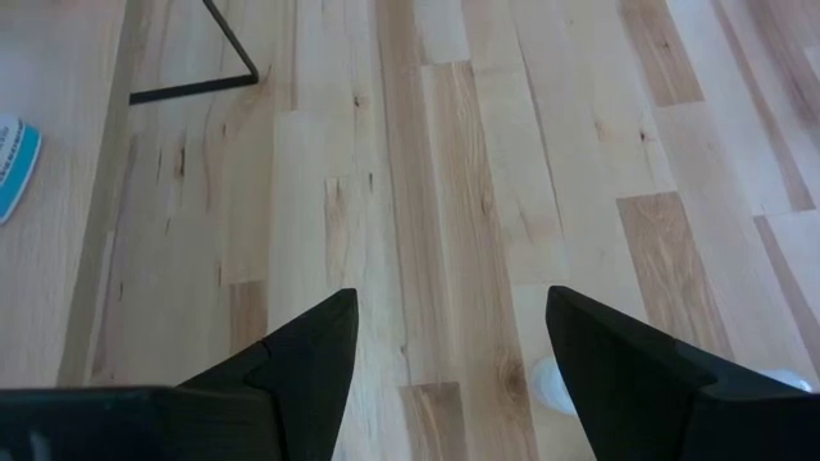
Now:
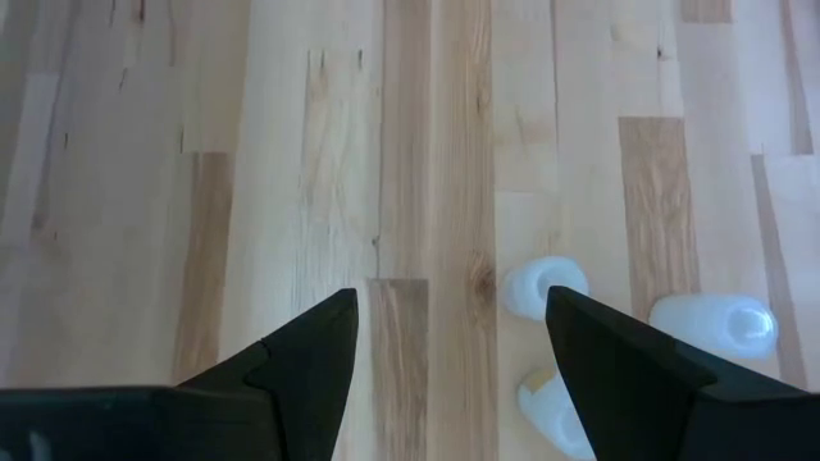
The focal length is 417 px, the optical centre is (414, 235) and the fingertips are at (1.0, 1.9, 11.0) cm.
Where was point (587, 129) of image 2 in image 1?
[588, 215]
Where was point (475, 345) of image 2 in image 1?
[514, 443]
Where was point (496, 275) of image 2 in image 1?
[524, 369]
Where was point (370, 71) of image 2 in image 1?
[381, 189]
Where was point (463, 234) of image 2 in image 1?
[485, 331]
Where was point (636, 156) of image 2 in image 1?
[640, 234]
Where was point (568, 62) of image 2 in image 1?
[559, 156]
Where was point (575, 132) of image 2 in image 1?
[578, 219]
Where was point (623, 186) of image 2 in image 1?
[633, 264]
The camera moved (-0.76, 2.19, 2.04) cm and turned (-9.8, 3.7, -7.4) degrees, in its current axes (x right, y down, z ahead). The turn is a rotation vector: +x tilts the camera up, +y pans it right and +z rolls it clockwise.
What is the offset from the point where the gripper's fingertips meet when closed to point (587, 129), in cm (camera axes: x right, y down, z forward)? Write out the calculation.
Same point in image 1: (588, 215)
Lens distortion: small
Without the rotation = (588, 215) rotated by (9.8, -3.7, 7.4) degrees = (566, 165)
Parallax in y = 165 - 129 = 36 px
Pixels from centre = 165 - 235 = -70 px
Depth = (focal length * move down - pixels from centre * move ahead) / parallax = (417 * 2.19 - (-70) * 2.04) / 36 = (913.23 - (-142.8)) / 36 = 1056.03 / 36 = 29.3 cm
Right of the camera = (x - centre x) * depth / focal length = (587 - 414) * 29.3 / 417 = 12.2 cm
Down from the camera = (y - centre y) * depth / focal length = (129 - 235) * 29.3 / 417 = -7.4 cm
Offset = (right, down, depth) - fingertips = (12.2, -7.4, 29.3) - (1.0, 1.9, 11.0) = (11.2, -9.3, 18.3) cm
Would the fingertips close on that exact spot? no
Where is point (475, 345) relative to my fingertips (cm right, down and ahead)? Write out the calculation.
Same point in image 1: (514, 443)
Lens distortion: small, but the point shifts too little to triangulate reliably
Depth by eye ~ 26.3 cm
Right of the camera = (x - centre x) * depth / focal length = (475 - 414) * 26.3 / 417 = 3.8 cm
Down from the camera = (y - centre y) * depth / focal length = (345 - 235) * 26.3 / 417 = 6.9 cm
Offset = (right, down, depth) - fingertips = (3.8, 6.9, 26.3) - (1.0, 1.9, 11.0) = (2.8, 5.0, 15.3) cm
Would the fingertips close on that exact spot? no
